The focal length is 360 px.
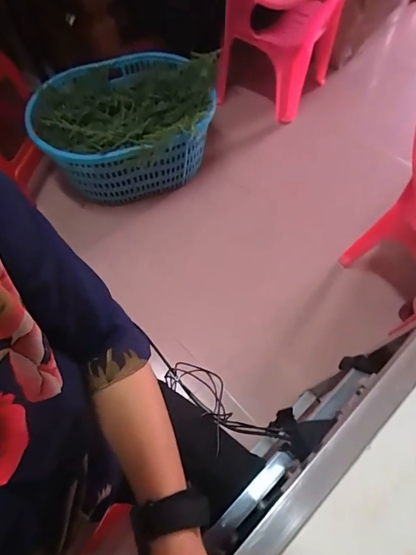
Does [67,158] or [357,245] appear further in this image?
[357,245]

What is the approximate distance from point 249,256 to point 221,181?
31.5 centimetres

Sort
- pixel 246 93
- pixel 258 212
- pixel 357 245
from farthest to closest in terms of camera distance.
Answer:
1. pixel 246 93
2. pixel 258 212
3. pixel 357 245

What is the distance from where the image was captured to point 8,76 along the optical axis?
1.09 meters

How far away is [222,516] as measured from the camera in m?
0.53

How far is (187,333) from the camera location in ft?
4.36

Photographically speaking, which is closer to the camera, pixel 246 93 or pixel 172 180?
pixel 172 180

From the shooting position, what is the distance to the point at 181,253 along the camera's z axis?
53.13 inches

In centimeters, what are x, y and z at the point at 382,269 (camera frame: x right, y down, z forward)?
(64.0, -3.0, 131.8)

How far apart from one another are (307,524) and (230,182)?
3.987 feet

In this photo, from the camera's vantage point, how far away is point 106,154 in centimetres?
110.3

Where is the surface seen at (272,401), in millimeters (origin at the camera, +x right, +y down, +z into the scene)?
(221, 425, 1231)

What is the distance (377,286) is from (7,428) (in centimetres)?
125.5

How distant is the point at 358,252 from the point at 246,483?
3.089ft

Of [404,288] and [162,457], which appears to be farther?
[404,288]

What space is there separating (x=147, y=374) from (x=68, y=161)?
0.96m

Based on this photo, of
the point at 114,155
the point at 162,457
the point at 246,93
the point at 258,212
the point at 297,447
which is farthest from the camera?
the point at 246,93

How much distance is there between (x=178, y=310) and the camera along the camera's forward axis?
134.2 cm

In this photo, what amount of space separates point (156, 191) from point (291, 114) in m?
0.69

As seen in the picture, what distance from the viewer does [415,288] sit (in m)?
1.26

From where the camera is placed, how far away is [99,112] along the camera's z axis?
1.31 metres

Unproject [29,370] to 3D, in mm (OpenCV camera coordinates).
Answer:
(-134, 70, 270)

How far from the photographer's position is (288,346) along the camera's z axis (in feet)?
4.32
